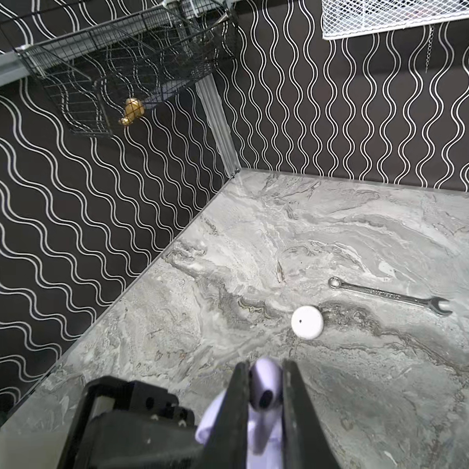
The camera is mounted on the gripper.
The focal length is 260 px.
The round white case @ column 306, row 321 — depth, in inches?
It's about 15.6 in away.
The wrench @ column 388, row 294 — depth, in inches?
It's about 16.3 in away.
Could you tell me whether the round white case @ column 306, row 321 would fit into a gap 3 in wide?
yes
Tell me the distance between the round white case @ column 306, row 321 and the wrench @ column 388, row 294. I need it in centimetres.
It's about 13.9 cm.
